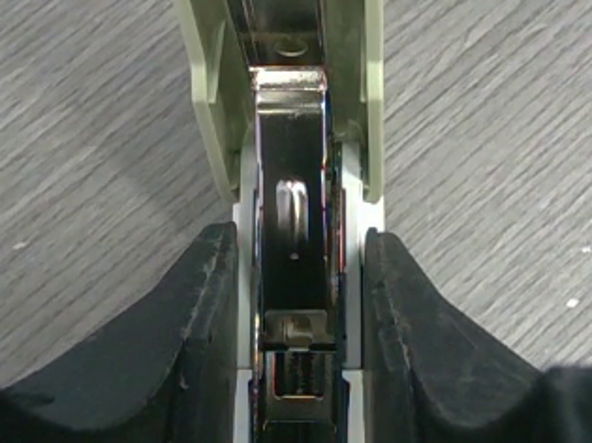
Question: So how far away from us is the spot at (472, 273) in this picture?
Answer: roughly 16.9 cm

Question: So how far away from us is the spot at (181, 130) in this picture?
Answer: roughly 17.5 cm

Question: So how far away from us is the spot at (87, 179) in this picture?
Answer: roughly 17.4 cm

